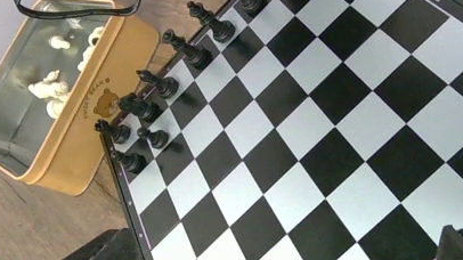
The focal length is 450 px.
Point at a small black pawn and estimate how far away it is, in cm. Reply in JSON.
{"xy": [165, 84], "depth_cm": 36.8}
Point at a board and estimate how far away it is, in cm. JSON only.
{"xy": [371, 113], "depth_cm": 26.6}
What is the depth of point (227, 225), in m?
0.290
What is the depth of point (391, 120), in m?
0.257
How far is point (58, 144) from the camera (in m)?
0.384
